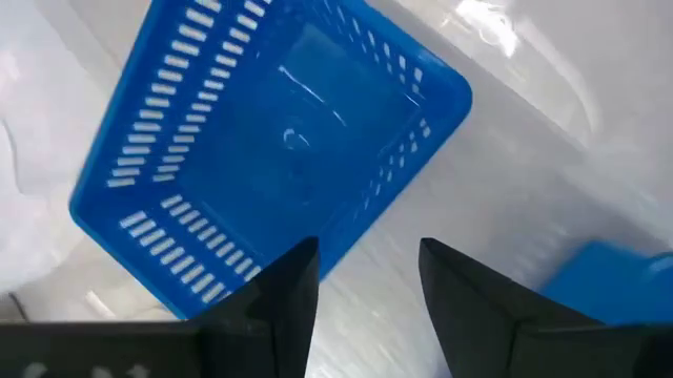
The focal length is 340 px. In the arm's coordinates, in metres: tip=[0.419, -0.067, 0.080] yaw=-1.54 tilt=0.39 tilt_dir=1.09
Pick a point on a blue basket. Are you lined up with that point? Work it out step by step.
Blue basket: pixel (286, 109)
Going straight down, the gripper lands at: (408, 206)
Gap right in the image: about -0.065 m
Gap up in the image: about 0.052 m
Image right, in the arm's axes = (cos(yaw), sin(yaw)) = (cos(-1.54), sin(-1.54)) = (0.031, -1.000)
Image up, in the arm's axes = (-sin(yaw), cos(yaw)) = (1.000, 0.031)
Move = gap right * image right + gap up * image up = -0.065 * (0.031, -1.000) + 0.052 * (1.000, 0.031) = (0.050, 0.067) m
New position = tip + move = (0.419, -0.067) + (0.050, 0.067) = (0.469, 0.000) m
Distance to move = sqrt(0.050^2 + 0.067^2) = 0.084 m
Lined up (within 0.02 m)? 0.084 >= 0.02, so no
